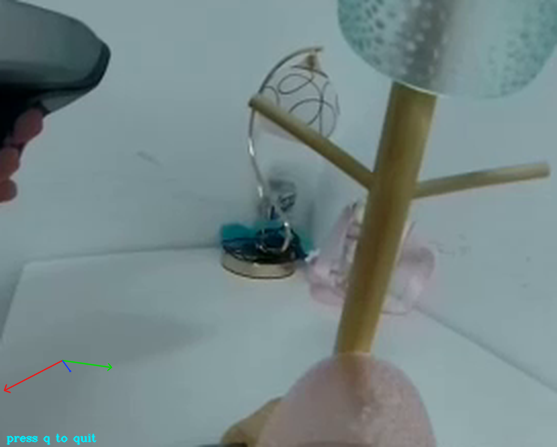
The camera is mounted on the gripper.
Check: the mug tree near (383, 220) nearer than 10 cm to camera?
nope
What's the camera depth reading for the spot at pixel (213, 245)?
68.2 cm
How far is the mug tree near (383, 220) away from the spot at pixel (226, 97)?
56.3 cm
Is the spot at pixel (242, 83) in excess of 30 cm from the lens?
yep
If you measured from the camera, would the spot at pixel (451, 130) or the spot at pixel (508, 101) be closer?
the spot at pixel (508, 101)
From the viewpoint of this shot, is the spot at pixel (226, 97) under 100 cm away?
yep
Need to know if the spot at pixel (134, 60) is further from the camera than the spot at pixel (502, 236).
yep
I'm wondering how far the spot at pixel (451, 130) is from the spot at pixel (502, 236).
20.0 cm
